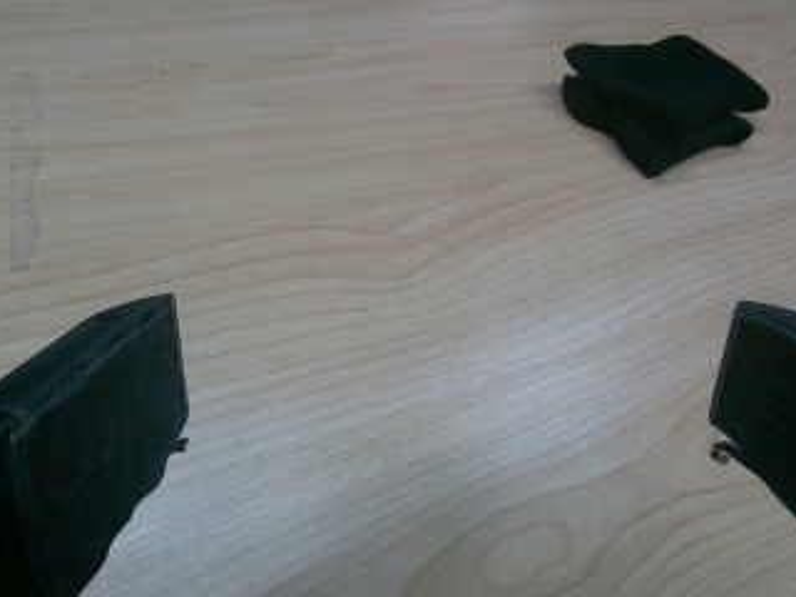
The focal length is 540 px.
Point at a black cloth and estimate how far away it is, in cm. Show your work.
Location: (660, 93)
Opposite edges: (598, 45), (721, 145)
Apparent span = √((721 − 598)² + (145 − 45)²) = 159 px
Physical span ≈ 8.4 cm
Distance from the camera = focal length × physical span ÷ apparent span = 540 × 8.4 ÷ 159 = 28.5 cm
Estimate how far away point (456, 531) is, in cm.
13.0
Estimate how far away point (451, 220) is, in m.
0.214
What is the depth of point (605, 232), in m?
0.218
